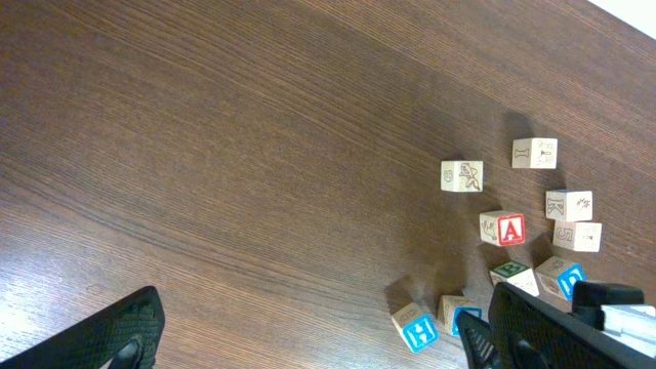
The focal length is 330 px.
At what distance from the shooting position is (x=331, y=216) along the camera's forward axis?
0.338m

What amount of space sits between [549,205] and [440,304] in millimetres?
165

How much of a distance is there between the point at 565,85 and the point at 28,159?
1.798 feet

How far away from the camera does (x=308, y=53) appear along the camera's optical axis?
1.073 ft

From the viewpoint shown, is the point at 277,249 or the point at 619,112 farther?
the point at 619,112

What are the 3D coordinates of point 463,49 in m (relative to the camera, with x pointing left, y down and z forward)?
(-0.143, -0.145, 0.351)

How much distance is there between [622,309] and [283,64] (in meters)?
0.327

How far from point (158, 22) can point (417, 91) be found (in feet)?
0.850

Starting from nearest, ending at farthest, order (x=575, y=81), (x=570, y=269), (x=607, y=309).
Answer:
1. (x=607, y=309)
2. (x=570, y=269)
3. (x=575, y=81)

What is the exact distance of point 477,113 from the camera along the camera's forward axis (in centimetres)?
35.7

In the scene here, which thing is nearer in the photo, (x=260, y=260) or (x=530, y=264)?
(x=260, y=260)

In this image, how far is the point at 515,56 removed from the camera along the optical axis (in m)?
0.361

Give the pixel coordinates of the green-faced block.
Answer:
(509, 274)

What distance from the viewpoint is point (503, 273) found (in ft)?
1.151

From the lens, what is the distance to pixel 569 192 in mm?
345

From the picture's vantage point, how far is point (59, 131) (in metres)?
0.296

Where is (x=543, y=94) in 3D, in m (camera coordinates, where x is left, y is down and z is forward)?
(-0.240, -0.101, 0.368)

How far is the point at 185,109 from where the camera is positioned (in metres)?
0.312
